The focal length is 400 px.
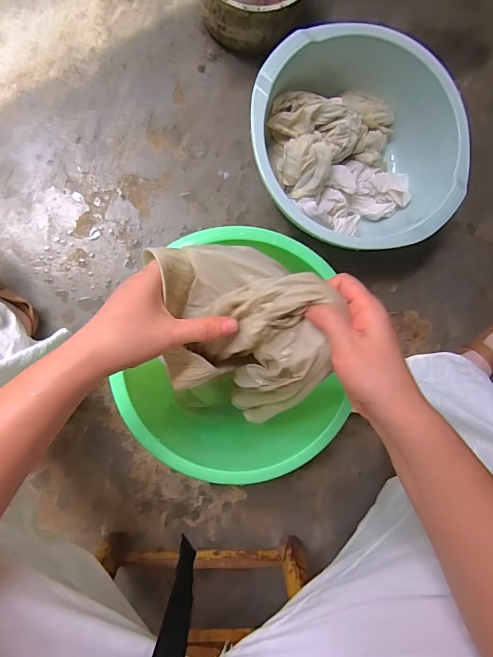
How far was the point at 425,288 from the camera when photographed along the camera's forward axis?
81.6 centimetres

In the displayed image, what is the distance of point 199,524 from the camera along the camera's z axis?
2.504 feet

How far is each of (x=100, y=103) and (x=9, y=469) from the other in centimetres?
69.5

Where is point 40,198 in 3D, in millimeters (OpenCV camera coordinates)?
(-373, -236, 730)

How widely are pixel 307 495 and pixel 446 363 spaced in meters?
0.37

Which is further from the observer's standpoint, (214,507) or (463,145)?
(214,507)

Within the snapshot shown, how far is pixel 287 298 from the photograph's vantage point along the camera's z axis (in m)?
0.32

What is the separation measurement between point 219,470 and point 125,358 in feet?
0.78

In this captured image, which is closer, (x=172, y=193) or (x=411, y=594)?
(x=411, y=594)

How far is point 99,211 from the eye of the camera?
0.74m

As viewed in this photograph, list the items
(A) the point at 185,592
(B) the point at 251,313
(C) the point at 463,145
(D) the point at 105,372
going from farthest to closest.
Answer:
(C) the point at 463,145 > (A) the point at 185,592 > (B) the point at 251,313 > (D) the point at 105,372

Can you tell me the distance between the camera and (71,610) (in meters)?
0.34

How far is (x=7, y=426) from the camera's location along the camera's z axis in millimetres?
269

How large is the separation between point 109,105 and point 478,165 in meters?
0.72

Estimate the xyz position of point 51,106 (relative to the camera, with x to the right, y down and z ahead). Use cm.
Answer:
(-35.3, -40.3, 73.2)

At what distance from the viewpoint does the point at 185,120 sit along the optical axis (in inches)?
29.74

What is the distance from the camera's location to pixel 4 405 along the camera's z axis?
27.6cm

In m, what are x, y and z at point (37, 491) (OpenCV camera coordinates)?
(-0.372, 0.291, 0.720)

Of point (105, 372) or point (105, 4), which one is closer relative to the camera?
point (105, 372)

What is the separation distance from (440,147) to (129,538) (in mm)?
889

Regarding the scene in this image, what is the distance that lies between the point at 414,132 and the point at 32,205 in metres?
0.70

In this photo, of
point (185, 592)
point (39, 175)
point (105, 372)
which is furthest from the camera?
point (39, 175)

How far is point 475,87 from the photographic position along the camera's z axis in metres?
0.81
